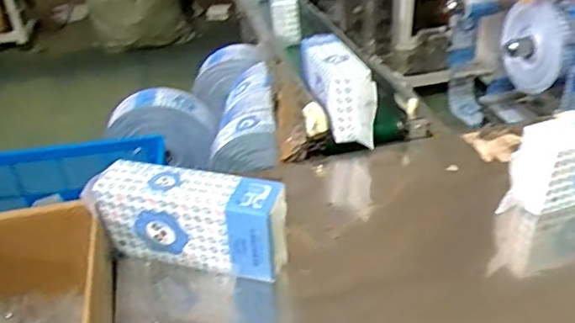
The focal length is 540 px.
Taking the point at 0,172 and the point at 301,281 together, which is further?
the point at 0,172

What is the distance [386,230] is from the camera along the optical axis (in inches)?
40.74

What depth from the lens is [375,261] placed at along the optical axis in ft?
3.378

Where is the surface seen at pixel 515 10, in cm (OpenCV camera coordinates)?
(95.1, -62.9, 224.0)

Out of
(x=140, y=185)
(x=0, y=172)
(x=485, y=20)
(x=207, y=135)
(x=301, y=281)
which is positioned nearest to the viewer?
(x=140, y=185)

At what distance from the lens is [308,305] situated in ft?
3.319

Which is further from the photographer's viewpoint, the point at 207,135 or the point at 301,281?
the point at 207,135

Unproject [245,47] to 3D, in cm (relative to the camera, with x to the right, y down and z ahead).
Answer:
(-19.2, -52.6, 248.0)

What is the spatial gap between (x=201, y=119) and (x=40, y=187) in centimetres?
70.2

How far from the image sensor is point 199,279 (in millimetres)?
979

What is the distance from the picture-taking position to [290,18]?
191.0 cm

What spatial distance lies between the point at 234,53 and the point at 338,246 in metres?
1.601

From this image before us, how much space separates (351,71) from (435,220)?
372 millimetres

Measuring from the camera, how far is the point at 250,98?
217.8 cm

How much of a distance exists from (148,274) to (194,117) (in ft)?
4.408

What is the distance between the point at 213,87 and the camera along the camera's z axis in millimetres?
2547

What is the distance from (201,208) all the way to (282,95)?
687mm

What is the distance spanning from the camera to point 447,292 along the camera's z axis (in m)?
1.023

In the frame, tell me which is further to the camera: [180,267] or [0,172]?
[0,172]

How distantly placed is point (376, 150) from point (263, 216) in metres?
0.511

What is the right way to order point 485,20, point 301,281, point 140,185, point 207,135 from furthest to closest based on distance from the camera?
point 485,20 → point 207,135 → point 301,281 → point 140,185

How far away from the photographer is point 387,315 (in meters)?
1.020

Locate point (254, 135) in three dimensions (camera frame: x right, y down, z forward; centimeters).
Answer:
(-12.1, -9.3, 195.6)
